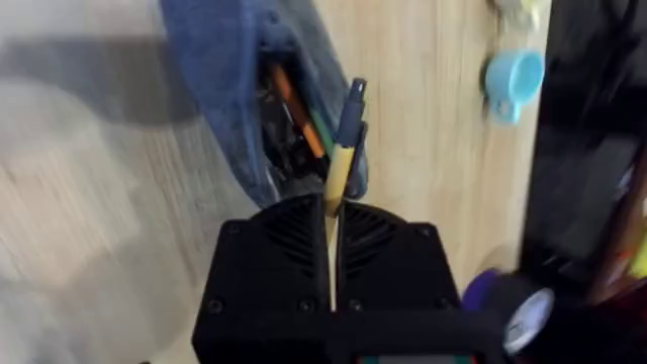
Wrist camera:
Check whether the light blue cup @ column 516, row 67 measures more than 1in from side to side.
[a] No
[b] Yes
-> [b] Yes
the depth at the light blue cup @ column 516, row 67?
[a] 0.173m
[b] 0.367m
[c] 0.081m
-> [b] 0.367m
